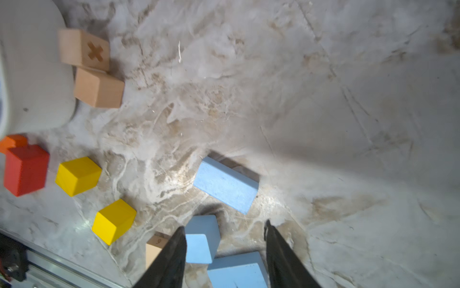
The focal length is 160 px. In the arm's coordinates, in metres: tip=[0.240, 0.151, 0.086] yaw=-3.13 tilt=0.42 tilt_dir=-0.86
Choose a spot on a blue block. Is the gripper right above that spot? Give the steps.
Blue block: at (227, 185)
Where the gripper would land: (244, 191)
Gap right in the image ~ -0.017 m
Gap up in the image ~ 0.004 m
Image right, in the arm's axes = (cos(yaw), sin(yaw)) = (cos(-3.13), sin(-3.13)) = (-1.000, -0.012)
Image up, in the arm's axes = (-sin(yaw), cos(yaw)) = (0.012, -1.000)
Move = gap right * image right + gap up * image up = -0.017 * (-1.000, -0.012) + 0.004 * (0.012, -1.000) = (0.017, -0.004) m
Goal = tip + move = (0.240, 0.151) + (0.017, -0.004) = (0.257, 0.147) m
Distance to move = sqrt(0.017**2 + (-0.004)**2) = 0.017 m
Lined up (within 0.02 m)? 0.017 < 0.02, so yes
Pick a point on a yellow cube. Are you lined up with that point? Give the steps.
Yellow cube: at (114, 219)
Where the gripper would land: (244, 191)
Gap right in the image ~ -0.150 m
Gap up in the image ~ -0.046 m
Image right, in the arm's axes = (cos(yaw), sin(yaw)) = (cos(-3.13), sin(-3.13)) = (-1.000, -0.012)
Image up, in the arm's axes = (-sin(yaw), cos(yaw)) = (0.012, -1.000)
Move = gap right * image right + gap up * image up = -0.150 * (-1.000, -0.012) + (-0.046) * (0.012, -1.000) = (0.149, 0.048) m
Goal = tip + move = (0.240, 0.151) + (0.149, 0.048) = (0.389, 0.199) m
Distance to move = sqrt(0.149**2 + 0.048**2) = 0.157 m
Lined up (within 0.02 m)? 0.157 >= 0.02, so no
